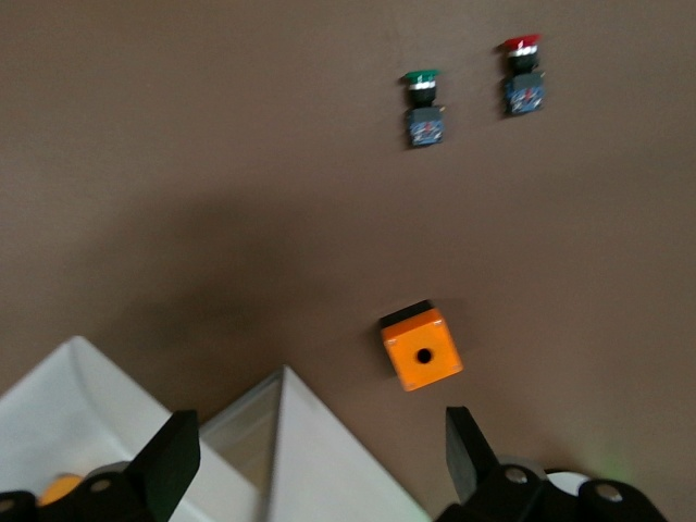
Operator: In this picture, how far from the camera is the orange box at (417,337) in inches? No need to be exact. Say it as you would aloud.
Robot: twenty inches
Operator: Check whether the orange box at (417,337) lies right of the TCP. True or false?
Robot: true
